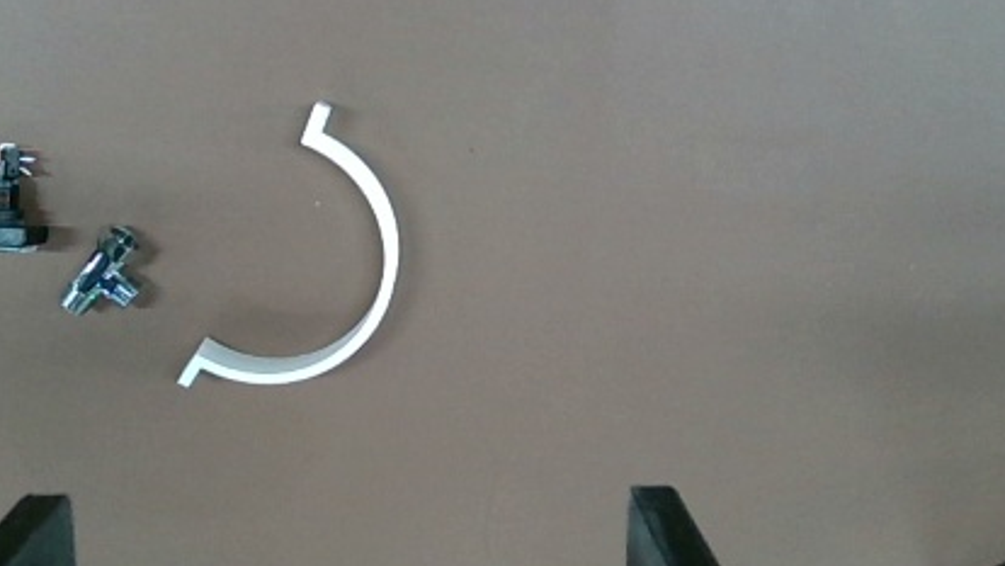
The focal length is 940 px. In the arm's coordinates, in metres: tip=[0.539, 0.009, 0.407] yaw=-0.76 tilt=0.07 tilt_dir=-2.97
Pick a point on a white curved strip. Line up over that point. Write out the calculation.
White curved strip: at (217, 358)
Where the gripper would land: (425, 162)
Gap right in the picture ≈ -0.132 m
Gap up in the picture ≈ -0.120 m
Picture right, in the arm's axes = (cos(yaw), sin(yaw)) = (cos(-0.76), sin(-0.76)) = (0.725, -0.689)
Picture up, in the arm's axes = (-sin(yaw), cos(yaw)) = (0.689, 0.725)
Move = gap right × picture right + gap up × picture up = -0.132 × (0.725, -0.689) + (-0.120) × (0.689, 0.725) = (-0.178, 0.004) m
Goal = tip + move = (0.539, 0.009) + (-0.178, 0.004) = (0.361, 0.013) m
Distance to move = √((-0.178)² + 0.004²) = 0.178 m
Lined up to begin with (within 0.02 m)? 0.178 ≥ 0.02, so no
